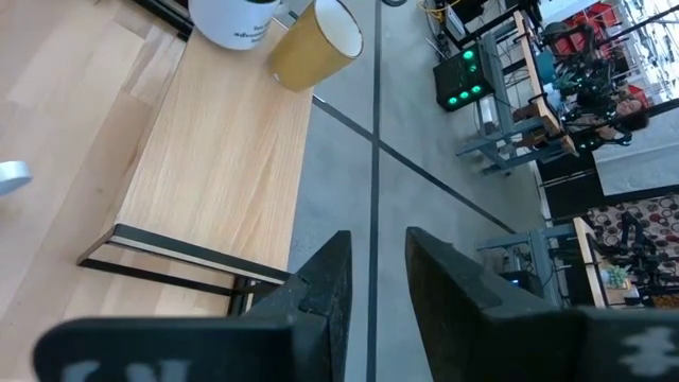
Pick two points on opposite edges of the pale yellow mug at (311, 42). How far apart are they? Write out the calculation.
Real size ~ 8.8 cm
Endpoints: (293, 23), (337, 71)
Size in pixels = sqrt((337 - 293)**2 + (71 - 23)**2) = 65 px
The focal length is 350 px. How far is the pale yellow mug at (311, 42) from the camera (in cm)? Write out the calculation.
Distance = focal length * real size / size in pixels = 350 * 8.8 / 65 = 47.4 cm
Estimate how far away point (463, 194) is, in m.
3.157
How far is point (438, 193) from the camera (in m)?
2.847
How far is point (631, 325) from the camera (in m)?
0.034
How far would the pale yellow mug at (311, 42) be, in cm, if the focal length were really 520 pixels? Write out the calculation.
Distance = focal length * real size / size in pixels = 520 * 8.8 / 65 = 70.4 cm
